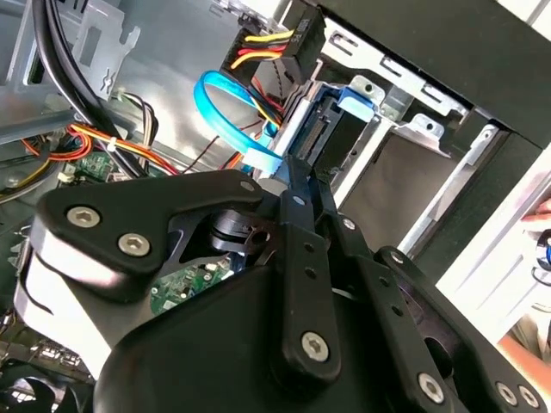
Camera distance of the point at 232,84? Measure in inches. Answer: roughly 7.4 inches
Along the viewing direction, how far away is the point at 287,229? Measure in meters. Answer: roughly 0.096 meters
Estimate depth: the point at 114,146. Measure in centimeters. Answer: roughly 21.6 centimeters
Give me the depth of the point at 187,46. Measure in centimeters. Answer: roughly 29.1 centimeters
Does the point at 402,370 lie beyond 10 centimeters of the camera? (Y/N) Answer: N
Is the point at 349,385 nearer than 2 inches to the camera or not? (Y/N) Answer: N
